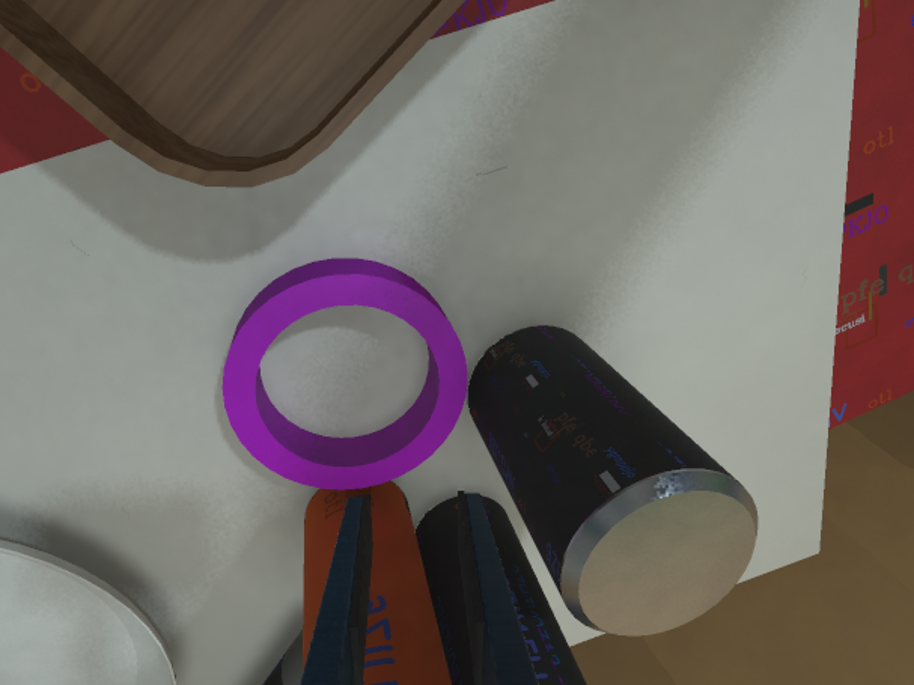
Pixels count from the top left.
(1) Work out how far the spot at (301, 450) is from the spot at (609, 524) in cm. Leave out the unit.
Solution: 14.0
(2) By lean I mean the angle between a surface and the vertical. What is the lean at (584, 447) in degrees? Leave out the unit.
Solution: 0
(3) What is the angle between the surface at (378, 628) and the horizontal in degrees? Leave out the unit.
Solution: 90
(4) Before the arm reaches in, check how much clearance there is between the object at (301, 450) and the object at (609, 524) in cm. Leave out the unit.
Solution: 0.7
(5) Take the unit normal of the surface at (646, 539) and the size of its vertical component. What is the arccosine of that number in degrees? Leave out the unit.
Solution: 0
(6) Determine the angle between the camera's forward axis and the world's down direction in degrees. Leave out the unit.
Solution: 27
